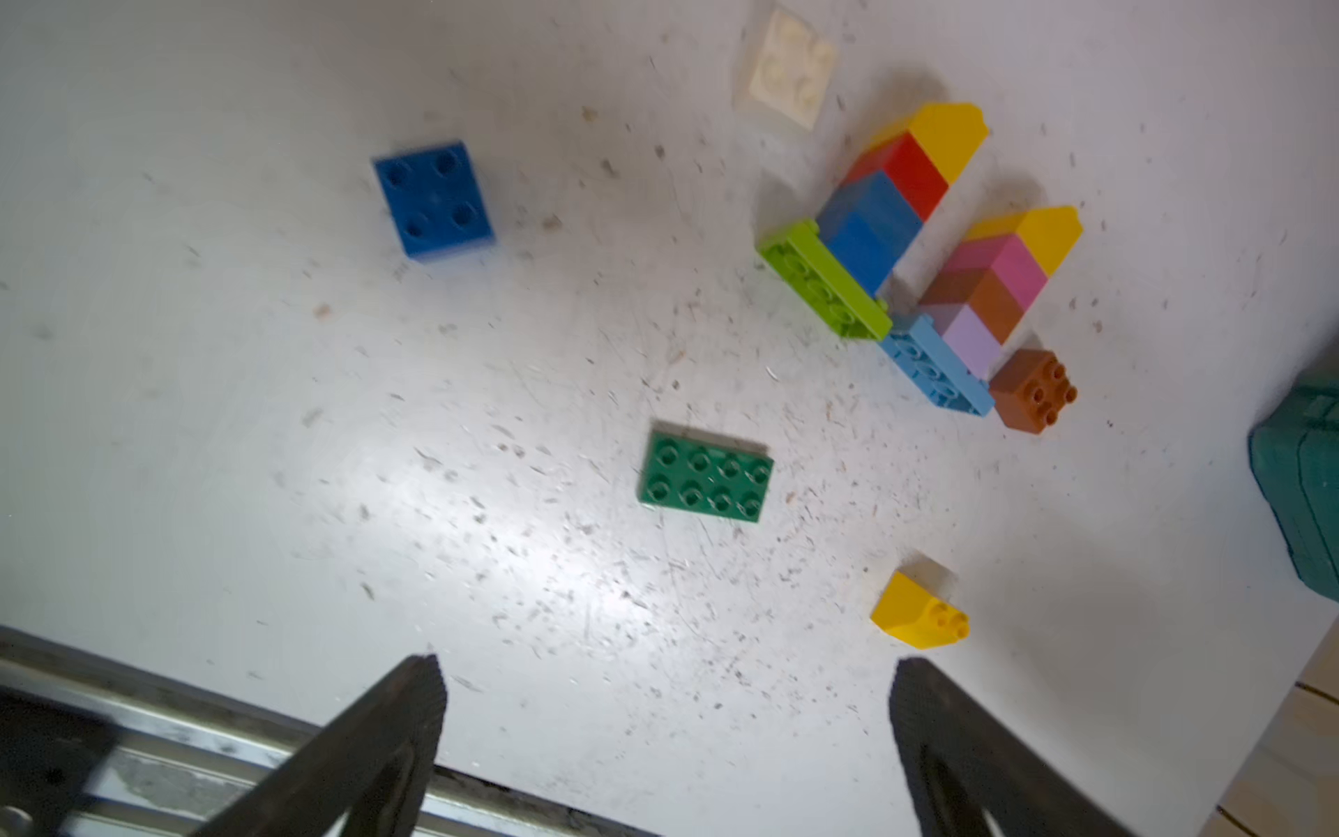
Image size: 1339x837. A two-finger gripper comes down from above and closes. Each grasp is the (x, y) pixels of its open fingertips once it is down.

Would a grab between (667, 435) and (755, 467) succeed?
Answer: No

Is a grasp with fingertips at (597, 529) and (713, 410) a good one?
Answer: No

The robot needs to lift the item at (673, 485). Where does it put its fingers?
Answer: [[691, 531], [719, 419]]

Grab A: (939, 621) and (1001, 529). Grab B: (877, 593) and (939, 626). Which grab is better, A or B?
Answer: B

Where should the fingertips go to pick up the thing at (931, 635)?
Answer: [[891, 655], [930, 565]]

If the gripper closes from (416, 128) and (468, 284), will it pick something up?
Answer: Yes

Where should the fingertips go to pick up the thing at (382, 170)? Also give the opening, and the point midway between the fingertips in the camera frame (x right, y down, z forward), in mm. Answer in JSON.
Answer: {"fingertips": [[369, 227], [512, 192]], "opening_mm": 54, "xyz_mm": [-86, -75, 178]}

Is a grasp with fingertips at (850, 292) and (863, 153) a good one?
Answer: No

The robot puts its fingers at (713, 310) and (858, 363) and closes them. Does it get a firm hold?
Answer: No

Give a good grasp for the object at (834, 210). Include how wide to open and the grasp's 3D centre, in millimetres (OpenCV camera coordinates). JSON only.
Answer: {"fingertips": [[821, 144], [916, 255]], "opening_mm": 71, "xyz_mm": [97, -95, 220]}

